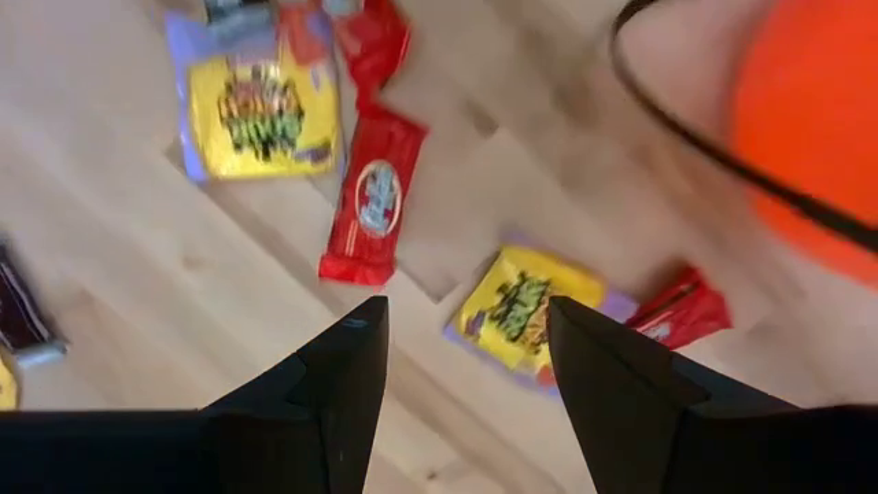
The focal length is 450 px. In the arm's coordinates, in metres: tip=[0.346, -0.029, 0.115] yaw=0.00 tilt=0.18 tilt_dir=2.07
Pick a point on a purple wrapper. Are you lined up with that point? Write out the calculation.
Purple wrapper: at (257, 107)
Going straight down, the gripper lands at: (478, 232)
Gap right in the picture ≈ -0.107 m
Gap up in the picture ≈ 0.061 m
Picture right, in the arm's axes = (cos(yaw), sin(yaw)) = (cos(0.00), sin(0.00)) = (1.000, 0.000)
Picture up, in the arm's axes = (-sin(yaw), cos(yaw)) = (0.000, 1.000)
Move = gap right × picture right + gap up × picture up = -0.107 × (1.000, 0.000) + 0.061 × (0.000, 1.000) = (-0.107, 0.061) m
Goal = tip + move = (0.346, -0.029) + (-0.107, 0.061) = (0.239, 0.032) m
Distance to move = √((-0.107)² + 0.061²) = 0.123 m
Lined up (within 0.02 m)? 0.123 ≥ 0.02, so no
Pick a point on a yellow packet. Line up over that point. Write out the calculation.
Yellow packet: at (519, 308)
Going straight down, the gripper lands at: (478, 232)
Gap right in the picture ≈ 0.021 m
Gap up in the picture ≈ -0.034 m
Picture right, in the arm's axes = (cos(yaw), sin(yaw)) = (cos(0.00), sin(0.00)) = (1.000, 0.000)
Picture up, in the arm's axes = (-sin(yaw), cos(yaw)) = (0.000, 1.000)
Move = gap right × picture right + gap up × picture up = 0.021 × (1.000, 0.000) + (-0.034) × (0.000, 1.000) = (0.021, -0.034) m
Goal = tip + move = (0.346, -0.029) + (0.021, -0.034) = (0.367, -0.063) m
Distance to move = √(0.021² + (-0.034)²) = 0.040 m
Already lined up (within 0.02 m)? 0.040 ≥ 0.02, so no
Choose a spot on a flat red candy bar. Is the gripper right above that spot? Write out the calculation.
Flat red candy bar: at (372, 191)
Going straight down, the gripper lands at: (478, 232)
Gap right in the picture ≈ -0.051 m
Gap up in the picture ≈ 0.022 m
Picture right, in the arm's axes = (cos(yaw), sin(yaw)) = (cos(0.00), sin(0.00)) = (1.000, 0.000)
Picture up, in the arm's axes = (-sin(yaw), cos(yaw)) = (0.000, 1.000)
Move = gap right × picture right + gap up × picture up = -0.051 × (1.000, 0.000) + 0.022 × (0.000, 1.000) = (-0.051, 0.022) m
Goal = tip + move = (0.346, -0.029) + (-0.051, 0.022) = (0.295, -0.007) m
Distance to move = √((-0.051)² + 0.022²) = 0.056 m
Lined up (within 0.02 m)? 0.056 ≥ 0.02, so no
